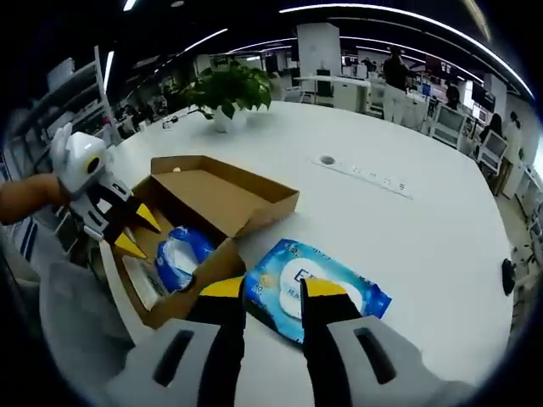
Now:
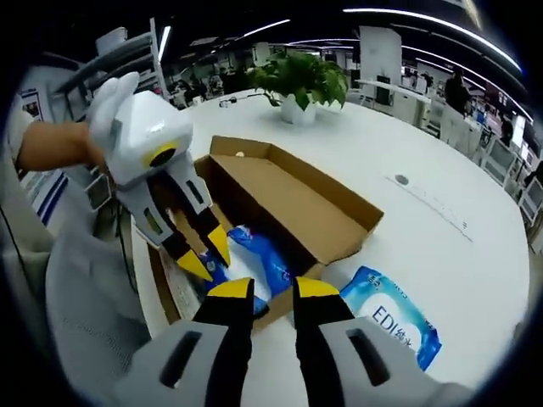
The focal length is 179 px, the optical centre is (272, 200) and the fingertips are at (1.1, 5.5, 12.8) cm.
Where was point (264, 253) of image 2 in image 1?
[196, 243]
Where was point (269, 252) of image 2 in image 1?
[200, 241]
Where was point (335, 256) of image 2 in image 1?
[240, 230]
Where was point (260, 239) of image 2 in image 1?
[194, 233]
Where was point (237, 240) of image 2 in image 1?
[176, 237]
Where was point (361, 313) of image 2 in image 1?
[282, 278]
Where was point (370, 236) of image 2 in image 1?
[292, 213]
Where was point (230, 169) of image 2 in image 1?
[167, 183]
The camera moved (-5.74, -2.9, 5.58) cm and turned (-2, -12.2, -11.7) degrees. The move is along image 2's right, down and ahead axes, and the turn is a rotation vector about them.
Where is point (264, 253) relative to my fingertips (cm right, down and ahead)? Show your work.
Same point in image 1: (196, 243)
Lens distortion: too large to triangulate
Depth ~ 20.3 cm
Right of the camera ~ -1.0 cm
Down from the camera ~ 6.3 cm
Offset = (right, down, depth) - fingertips = (-1.0, 6.3, 20.3) - (1.1, 5.5, 12.8) = (-2.1, 0.8, 7.5) cm
Is that point where the fingertips would close? no
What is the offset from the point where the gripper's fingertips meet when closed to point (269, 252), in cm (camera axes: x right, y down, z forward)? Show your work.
Same point in image 1: (200, 241)
Lens distortion: too large to triangulate
Depth ~ 20.5 cm
Right of the camera ~ -0.4 cm
Down from the camera ~ 6.1 cm
Offset = (right, down, depth) - fingertips = (-0.4, 6.1, 20.5) - (1.1, 5.5, 12.8) = (-1.5, 0.6, 7.7) cm
Is that point where the fingertips would close? no
